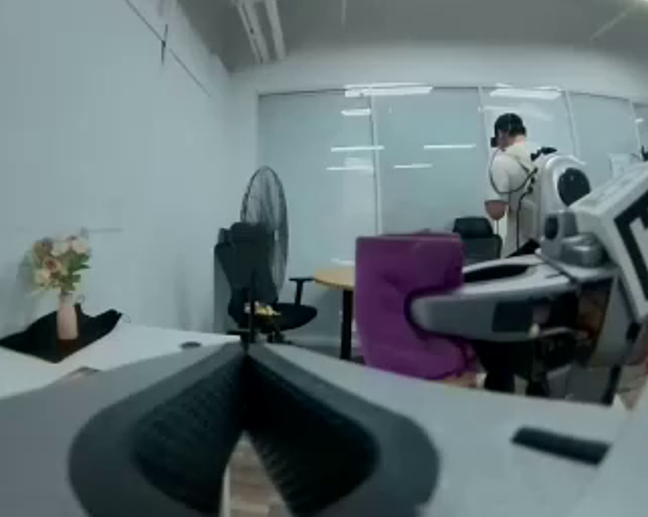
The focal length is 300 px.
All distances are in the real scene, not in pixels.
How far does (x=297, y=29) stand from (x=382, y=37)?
2.830ft

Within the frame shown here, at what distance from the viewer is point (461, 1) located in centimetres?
250.7

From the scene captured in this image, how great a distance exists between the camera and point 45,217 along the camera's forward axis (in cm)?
68.3

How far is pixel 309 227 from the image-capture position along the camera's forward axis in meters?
2.856

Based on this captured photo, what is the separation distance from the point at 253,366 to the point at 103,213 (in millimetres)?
1216

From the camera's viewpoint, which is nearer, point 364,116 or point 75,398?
point 75,398

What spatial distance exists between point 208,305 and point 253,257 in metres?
0.832

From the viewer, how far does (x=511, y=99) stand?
2661 mm

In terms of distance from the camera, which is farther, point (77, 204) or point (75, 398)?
point (77, 204)

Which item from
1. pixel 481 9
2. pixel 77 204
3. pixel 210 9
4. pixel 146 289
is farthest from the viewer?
pixel 481 9

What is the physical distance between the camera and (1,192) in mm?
508

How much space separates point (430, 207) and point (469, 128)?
85.8cm

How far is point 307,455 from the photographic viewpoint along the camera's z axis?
85mm

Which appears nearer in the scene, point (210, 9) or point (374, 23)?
point (210, 9)

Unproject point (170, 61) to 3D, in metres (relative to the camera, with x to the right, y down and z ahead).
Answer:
(-0.868, -1.146, 1.381)

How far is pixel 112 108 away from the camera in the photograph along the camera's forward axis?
3.083ft

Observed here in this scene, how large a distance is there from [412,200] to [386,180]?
30.6 cm

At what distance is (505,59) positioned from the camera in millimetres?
2615

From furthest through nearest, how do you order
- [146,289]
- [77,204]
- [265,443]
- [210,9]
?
[210,9] > [146,289] > [77,204] > [265,443]

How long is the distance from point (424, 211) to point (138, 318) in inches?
98.09

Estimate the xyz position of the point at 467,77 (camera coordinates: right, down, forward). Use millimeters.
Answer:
(1496, -1683, 2639)

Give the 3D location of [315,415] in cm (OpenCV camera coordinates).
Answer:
(-0.1, 4.2, 8.1)

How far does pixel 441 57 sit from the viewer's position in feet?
8.543
